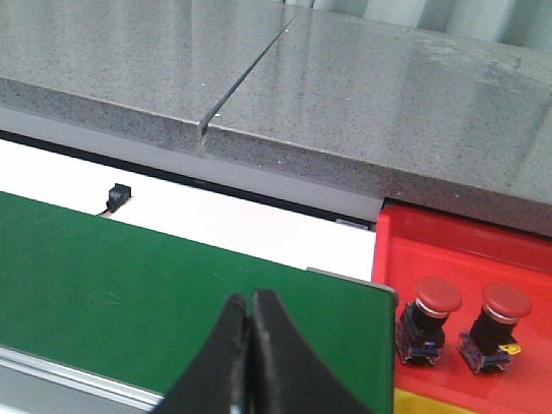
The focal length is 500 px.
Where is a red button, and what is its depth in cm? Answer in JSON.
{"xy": [438, 295], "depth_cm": 40.8}
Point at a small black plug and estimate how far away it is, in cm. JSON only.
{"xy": [120, 193], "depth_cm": 59.3}
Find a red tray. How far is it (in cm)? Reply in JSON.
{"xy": [420, 242], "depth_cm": 58.8}
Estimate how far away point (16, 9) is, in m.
0.830
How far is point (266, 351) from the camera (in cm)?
8.9
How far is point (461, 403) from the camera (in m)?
0.383
